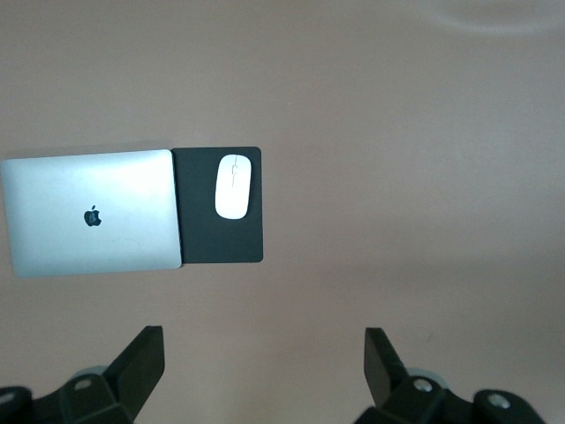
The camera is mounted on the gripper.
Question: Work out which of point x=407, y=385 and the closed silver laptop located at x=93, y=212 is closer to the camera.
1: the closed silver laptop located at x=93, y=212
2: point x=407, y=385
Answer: 2

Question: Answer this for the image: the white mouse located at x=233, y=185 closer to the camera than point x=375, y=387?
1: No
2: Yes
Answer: 1

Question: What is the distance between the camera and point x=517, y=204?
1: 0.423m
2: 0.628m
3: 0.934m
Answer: 2

